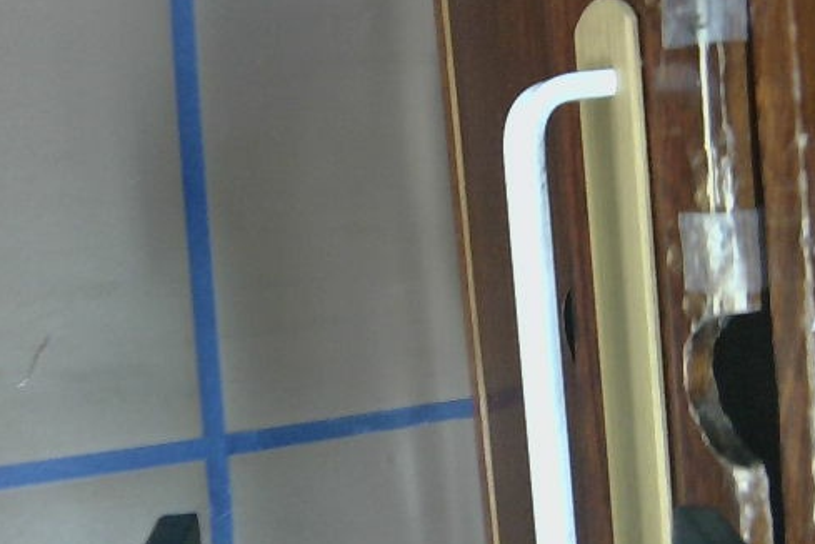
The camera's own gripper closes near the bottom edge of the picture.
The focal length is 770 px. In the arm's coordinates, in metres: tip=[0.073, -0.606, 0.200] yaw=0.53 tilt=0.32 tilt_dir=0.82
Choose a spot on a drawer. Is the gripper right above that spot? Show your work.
Drawer: at (475, 181)
Spot straight below the gripper: (268, 366)
Gap right in the image ≈ 0.093 m
Gap up in the image ≈ 0.083 m
Image right, in the arm's axes = (cos(yaw), sin(yaw)) = (cos(0.53), sin(0.53)) = (0.863, 0.506)
Image up, in the arm's axes = (-sin(yaw), cos(yaw)) = (-0.506, 0.863)
Move = gap right × image right + gap up × image up = 0.093 × (0.863, 0.506) + 0.083 × (-0.506, 0.863) = (0.038, 0.119) m
Goal = tip + move = (0.073, -0.606) + (0.038, 0.119) = (0.111, -0.487) m
Length of the move = √(0.038² + 0.119²) = 0.125 m
Lined up (within 0.02 m)? 0.125 ≥ 0.02, so no
